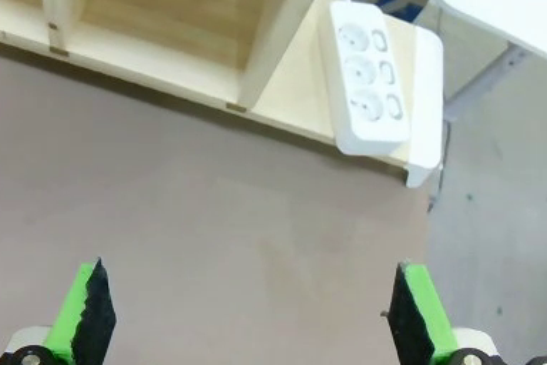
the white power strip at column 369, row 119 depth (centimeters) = 51.4
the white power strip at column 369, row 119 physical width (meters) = 0.081
